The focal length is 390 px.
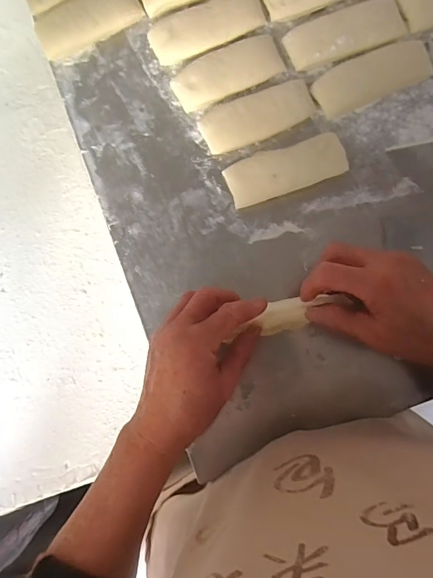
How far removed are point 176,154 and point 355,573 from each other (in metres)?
0.396

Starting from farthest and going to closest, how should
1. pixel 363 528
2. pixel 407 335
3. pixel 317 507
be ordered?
pixel 407 335 → pixel 317 507 → pixel 363 528

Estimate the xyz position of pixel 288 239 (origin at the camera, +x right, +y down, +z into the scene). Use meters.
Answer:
(0.077, -0.053, 0.418)

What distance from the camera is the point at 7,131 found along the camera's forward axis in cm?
63.6

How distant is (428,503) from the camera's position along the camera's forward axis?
223 mm

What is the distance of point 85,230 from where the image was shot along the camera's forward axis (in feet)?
2.011

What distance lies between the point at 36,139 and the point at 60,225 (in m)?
0.147

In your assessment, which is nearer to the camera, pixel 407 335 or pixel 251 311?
pixel 407 335

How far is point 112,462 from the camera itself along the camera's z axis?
0.330 m

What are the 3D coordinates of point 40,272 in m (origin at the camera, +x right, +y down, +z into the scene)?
(-0.283, -0.026, 0.627)

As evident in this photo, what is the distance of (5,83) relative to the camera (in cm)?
64.6

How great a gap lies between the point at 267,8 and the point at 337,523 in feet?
1.636

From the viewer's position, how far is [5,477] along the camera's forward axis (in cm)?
57.1

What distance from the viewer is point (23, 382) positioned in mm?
602

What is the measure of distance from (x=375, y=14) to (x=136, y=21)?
0.862 feet

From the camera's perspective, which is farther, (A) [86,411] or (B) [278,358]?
(A) [86,411]

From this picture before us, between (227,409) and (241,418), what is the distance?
17 mm

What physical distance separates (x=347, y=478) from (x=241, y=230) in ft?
0.839

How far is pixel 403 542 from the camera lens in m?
0.206

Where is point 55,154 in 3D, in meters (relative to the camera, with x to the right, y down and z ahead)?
(-0.260, -0.217, 0.628)

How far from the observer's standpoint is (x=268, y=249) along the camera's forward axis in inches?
16.51

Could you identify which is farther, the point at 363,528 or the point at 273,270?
the point at 273,270

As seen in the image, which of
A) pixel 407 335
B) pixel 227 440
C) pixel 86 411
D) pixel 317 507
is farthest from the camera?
pixel 86 411
